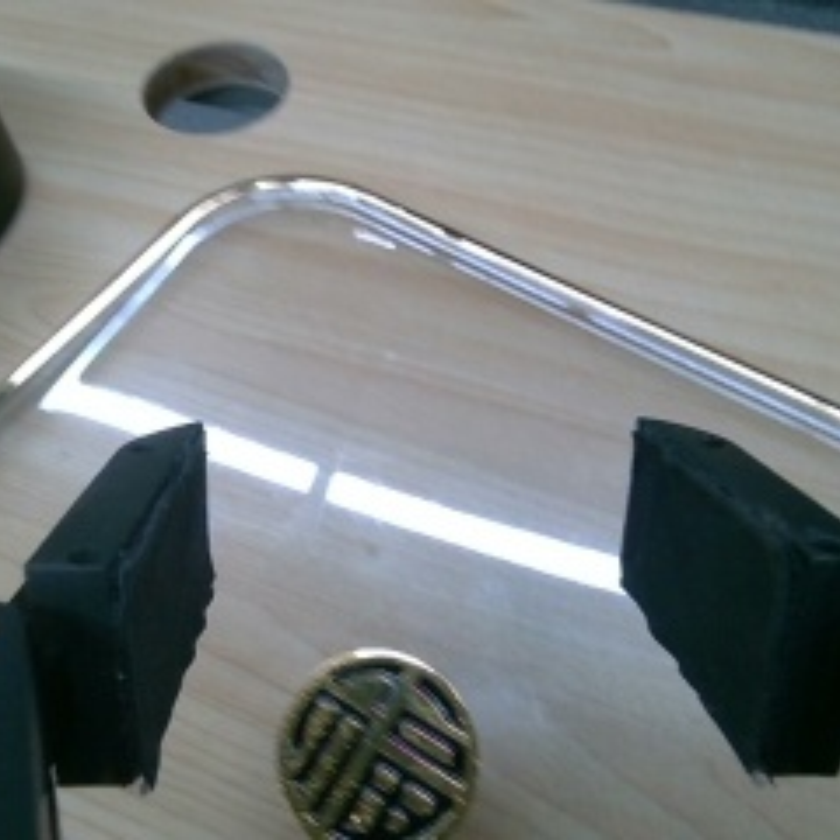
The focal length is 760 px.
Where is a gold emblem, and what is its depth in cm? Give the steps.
Pixel: (379, 736)
Edge pixels: (281, 745), (474, 745)
Size in the image = 474 - 281 = 193 px
Actual size ≈ 3.1 cm
Distance = focal length * actual size / size in the image = 760 * 3.1 / 193 = 12.2 cm
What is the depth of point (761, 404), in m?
0.187
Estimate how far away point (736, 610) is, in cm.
7.7
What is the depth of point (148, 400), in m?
0.194
